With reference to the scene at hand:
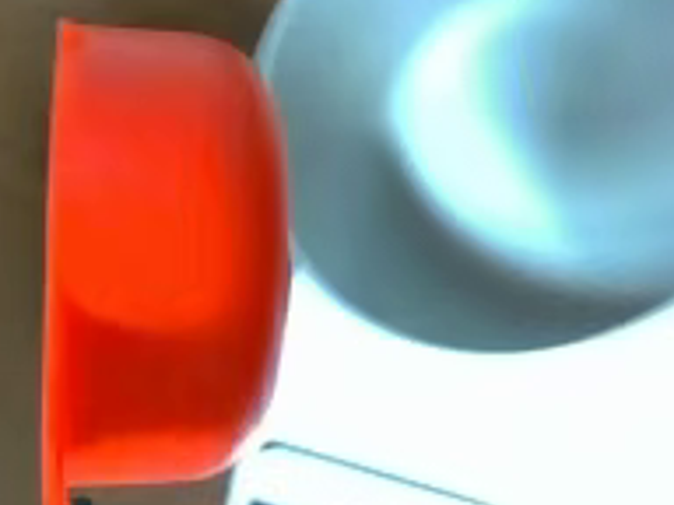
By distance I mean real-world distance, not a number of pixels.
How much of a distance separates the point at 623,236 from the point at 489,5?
6.4cm

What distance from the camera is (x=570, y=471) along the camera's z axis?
0.924 feet

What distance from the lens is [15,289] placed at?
40.2cm

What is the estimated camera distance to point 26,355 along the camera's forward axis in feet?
1.289

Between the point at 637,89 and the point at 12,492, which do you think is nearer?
the point at 637,89

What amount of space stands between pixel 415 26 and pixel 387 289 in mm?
69

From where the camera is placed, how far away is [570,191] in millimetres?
282

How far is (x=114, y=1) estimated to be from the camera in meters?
0.417

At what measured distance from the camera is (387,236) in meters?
0.283

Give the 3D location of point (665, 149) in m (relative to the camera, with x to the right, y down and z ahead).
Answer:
(0.069, -0.022, 0.274)

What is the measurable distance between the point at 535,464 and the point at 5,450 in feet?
0.623

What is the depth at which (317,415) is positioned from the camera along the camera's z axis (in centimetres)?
31.3

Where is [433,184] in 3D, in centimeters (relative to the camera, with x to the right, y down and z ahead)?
(2.2, -1.7, 29.7)

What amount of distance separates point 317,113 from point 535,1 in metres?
0.056

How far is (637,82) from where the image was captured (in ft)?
0.918

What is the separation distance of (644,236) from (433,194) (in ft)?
0.164

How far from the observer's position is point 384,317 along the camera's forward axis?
0.250 meters

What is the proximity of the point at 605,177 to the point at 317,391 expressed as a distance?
0.091m

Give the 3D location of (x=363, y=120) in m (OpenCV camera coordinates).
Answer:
(0.005, -0.032, 0.292)

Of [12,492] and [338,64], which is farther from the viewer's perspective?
[12,492]
